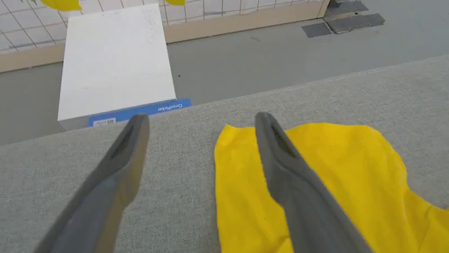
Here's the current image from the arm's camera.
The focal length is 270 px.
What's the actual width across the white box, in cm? 22.0 centimeters or so.
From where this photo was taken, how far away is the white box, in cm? Looks like 54.9 centimeters.
